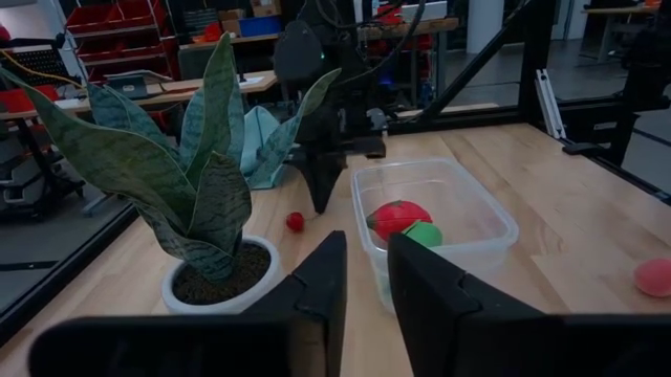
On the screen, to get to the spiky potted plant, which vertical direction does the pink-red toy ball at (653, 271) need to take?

up

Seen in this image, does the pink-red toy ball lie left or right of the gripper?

right

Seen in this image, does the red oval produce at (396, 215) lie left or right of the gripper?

right

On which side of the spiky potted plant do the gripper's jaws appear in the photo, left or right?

right

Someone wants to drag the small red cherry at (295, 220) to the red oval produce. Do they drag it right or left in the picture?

right

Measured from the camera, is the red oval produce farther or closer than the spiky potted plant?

farther

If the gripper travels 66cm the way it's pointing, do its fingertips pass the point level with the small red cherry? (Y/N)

Y

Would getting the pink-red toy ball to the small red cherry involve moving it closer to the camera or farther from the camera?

farther

